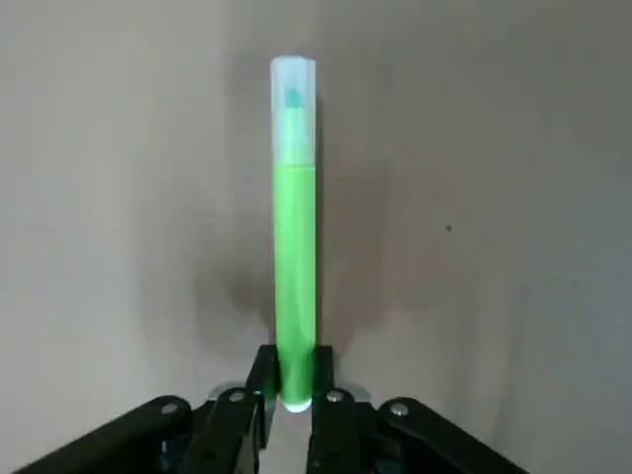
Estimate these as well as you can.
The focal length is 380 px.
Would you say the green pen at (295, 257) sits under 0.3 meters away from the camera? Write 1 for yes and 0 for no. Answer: 1
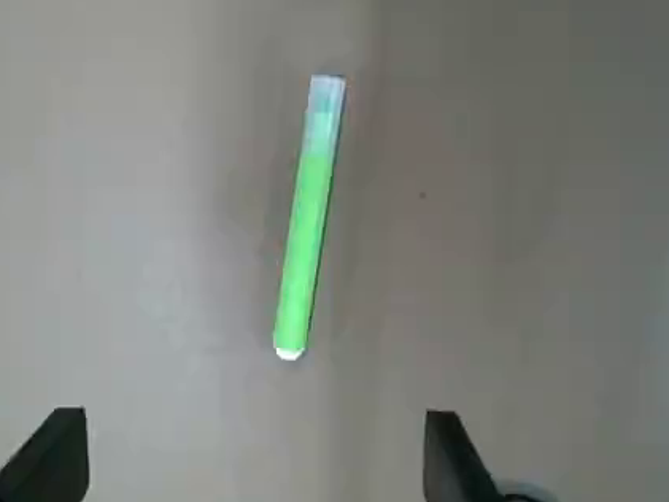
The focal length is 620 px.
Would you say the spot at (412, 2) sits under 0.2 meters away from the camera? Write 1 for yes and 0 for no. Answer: 0
